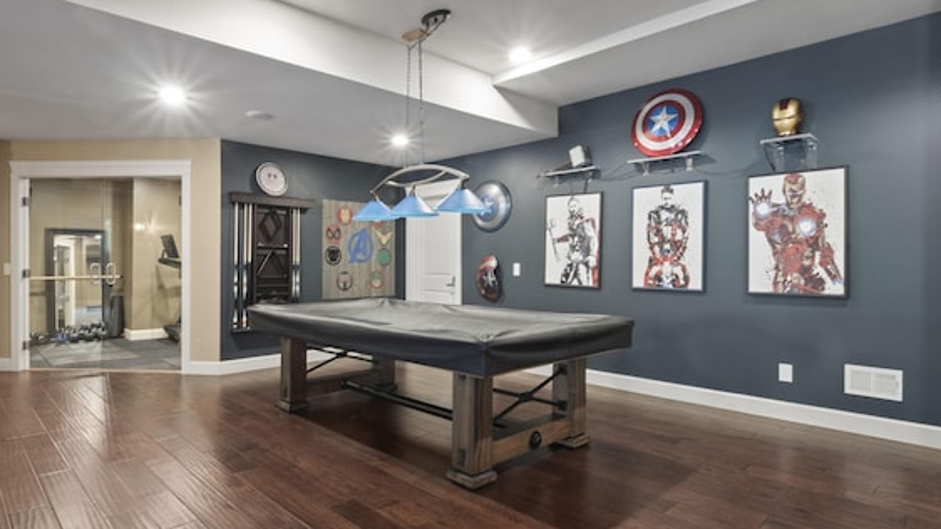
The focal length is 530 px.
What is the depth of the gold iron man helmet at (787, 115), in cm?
376.6
